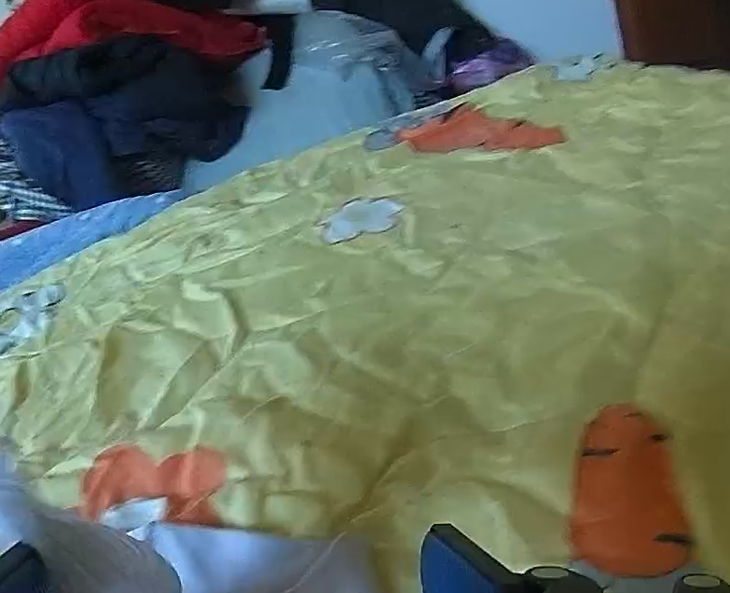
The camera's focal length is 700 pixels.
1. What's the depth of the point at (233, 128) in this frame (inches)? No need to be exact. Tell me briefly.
In camera coordinates, the point at (233, 128) has a depth of 60 inches.
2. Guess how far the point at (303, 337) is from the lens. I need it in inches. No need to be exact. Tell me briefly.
Relative to the camera, the point at (303, 337) sits at a depth of 15 inches.
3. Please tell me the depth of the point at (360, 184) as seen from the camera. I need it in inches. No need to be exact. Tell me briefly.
Relative to the camera, the point at (360, 184) sits at a depth of 22 inches.
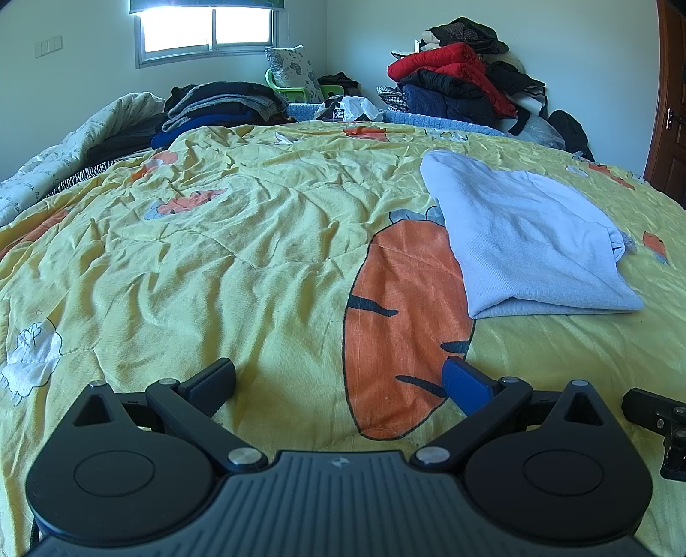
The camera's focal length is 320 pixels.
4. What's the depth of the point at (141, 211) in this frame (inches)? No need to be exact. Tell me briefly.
In camera coordinates, the point at (141, 211) has a depth of 12 inches.
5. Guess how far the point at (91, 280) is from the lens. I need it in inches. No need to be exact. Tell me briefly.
Relative to the camera, the point at (91, 280) sits at a depth of 8 inches.
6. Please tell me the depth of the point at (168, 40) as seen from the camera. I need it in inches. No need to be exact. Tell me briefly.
Relative to the camera, the point at (168, 40) sits at a depth of 54 inches.
